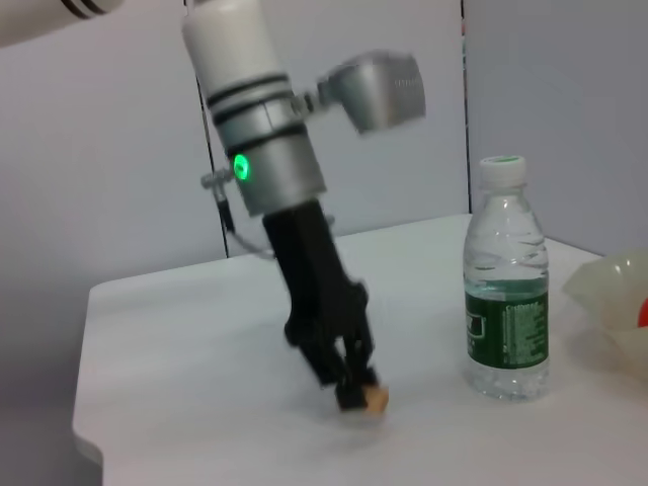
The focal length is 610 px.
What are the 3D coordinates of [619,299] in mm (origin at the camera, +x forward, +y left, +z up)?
(549, -256, -49)

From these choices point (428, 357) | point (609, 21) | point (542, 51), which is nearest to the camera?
point (428, 357)

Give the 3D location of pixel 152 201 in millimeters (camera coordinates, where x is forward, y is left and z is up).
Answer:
(875, 253, 61)

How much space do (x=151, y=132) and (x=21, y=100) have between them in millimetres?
162

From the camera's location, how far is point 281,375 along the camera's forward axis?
541mm

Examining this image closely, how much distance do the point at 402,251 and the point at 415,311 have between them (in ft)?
0.699

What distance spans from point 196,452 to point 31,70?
584mm

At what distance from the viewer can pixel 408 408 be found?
1.531ft

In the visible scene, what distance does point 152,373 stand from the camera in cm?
57.1

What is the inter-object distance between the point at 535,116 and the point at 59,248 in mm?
668

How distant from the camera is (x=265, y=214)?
1.314ft

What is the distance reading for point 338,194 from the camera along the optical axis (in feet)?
3.121

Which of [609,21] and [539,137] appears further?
[539,137]

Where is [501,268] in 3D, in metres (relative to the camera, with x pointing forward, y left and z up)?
(0.433, -0.120, -0.017)

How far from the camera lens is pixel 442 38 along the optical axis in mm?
929

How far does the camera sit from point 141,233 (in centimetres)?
88.1

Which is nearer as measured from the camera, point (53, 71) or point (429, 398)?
point (429, 398)

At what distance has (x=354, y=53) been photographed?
899 mm

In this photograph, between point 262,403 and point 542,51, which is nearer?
point 262,403

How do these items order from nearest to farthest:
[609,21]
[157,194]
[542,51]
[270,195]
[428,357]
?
[270,195], [428,357], [609,21], [542,51], [157,194]

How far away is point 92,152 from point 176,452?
0.522 metres

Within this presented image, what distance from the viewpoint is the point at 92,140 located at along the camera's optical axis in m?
0.832

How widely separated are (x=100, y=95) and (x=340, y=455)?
2.007 ft
